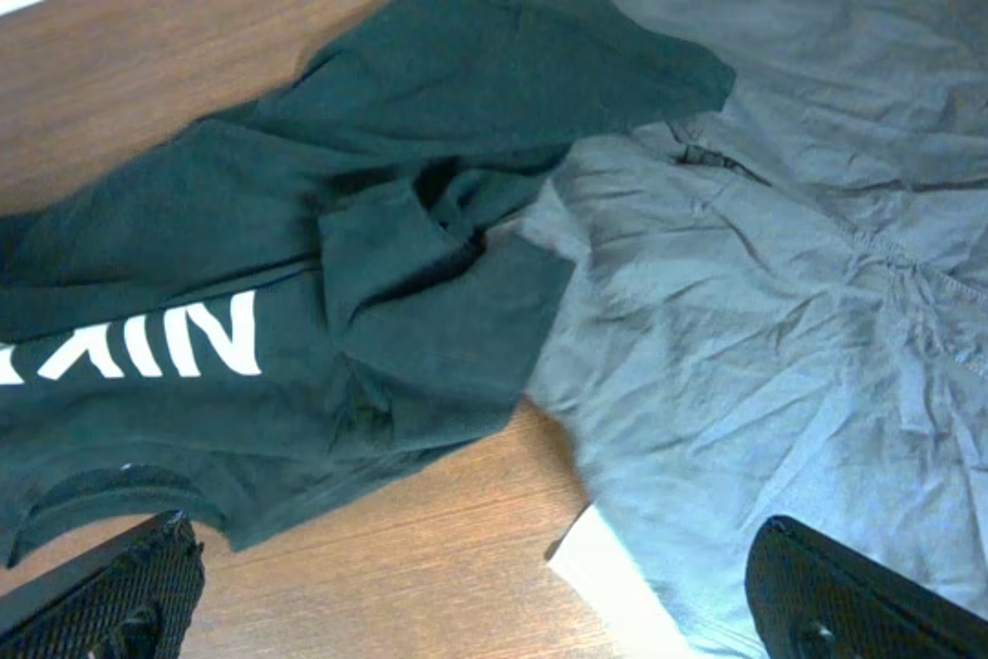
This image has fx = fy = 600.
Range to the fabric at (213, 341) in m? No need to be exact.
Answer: Around 0.42 m
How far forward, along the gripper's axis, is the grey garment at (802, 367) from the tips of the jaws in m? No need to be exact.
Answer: Around 0.26 m
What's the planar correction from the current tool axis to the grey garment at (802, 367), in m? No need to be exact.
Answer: Right 0.21 m and down 0.11 m
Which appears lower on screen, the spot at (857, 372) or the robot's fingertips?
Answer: The robot's fingertips
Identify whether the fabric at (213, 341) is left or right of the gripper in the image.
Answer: Left
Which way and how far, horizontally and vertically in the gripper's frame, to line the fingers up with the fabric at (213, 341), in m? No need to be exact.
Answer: Left 0.19 m and down 0.11 m
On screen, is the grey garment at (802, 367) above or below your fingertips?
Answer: Above
